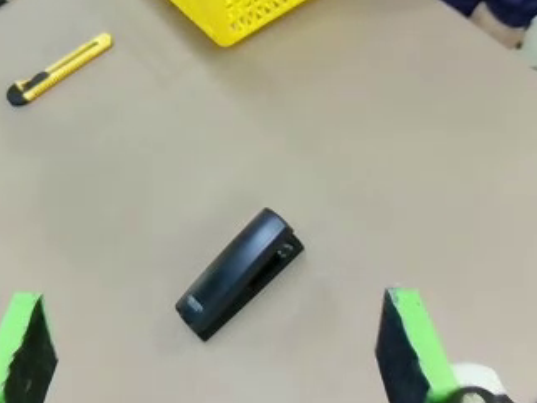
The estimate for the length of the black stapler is 11.3cm.
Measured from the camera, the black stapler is 47.1cm away.
